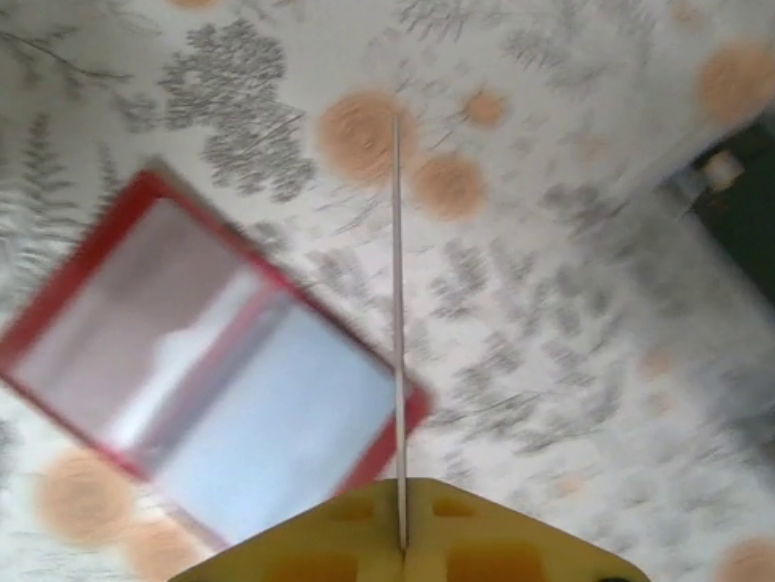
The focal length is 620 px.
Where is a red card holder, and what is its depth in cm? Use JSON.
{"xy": [170, 346], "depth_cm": 26.3}
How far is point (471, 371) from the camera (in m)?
0.268
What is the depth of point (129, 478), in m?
0.259
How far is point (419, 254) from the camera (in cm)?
27.0
